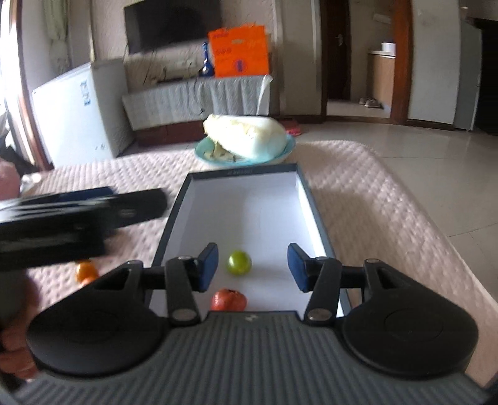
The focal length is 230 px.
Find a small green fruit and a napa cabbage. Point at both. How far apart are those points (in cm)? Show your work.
Small green fruit: pixel (239, 262), depth ≈ 22.7 cm
Napa cabbage: pixel (246, 135), depth ≈ 40.8 cm
Offset across the image ≈ 17.2 cm
Depth offset = 40.8 - 22.7 = 18.1 cm
Straight-line distance = √(offset across the image² + depth offset²) = √(17.2² + 18.1²) = 25.0 cm
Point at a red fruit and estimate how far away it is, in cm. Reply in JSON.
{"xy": [229, 300], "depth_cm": 16.5}
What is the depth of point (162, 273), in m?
0.082
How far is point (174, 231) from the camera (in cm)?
27.0
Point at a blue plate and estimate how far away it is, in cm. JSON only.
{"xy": [199, 153], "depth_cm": 45.3}
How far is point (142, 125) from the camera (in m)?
1.750
